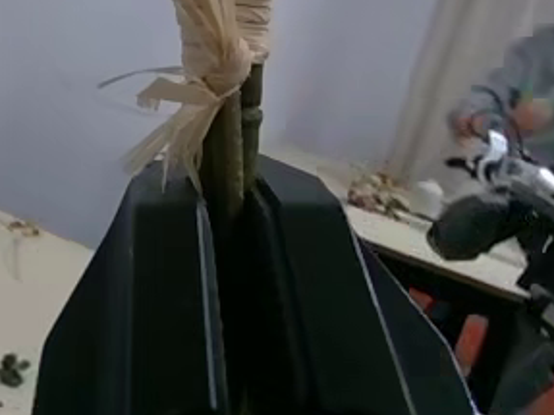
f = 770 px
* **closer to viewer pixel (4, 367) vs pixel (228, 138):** Pixel (228, 138)
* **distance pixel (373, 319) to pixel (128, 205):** 2.7 cm
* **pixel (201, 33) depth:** 8.0 cm
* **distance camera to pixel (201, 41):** 8.1 cm
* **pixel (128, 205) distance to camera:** 7.7 cm
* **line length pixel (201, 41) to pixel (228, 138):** 1.1 cm
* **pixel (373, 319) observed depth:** 6.8 cm
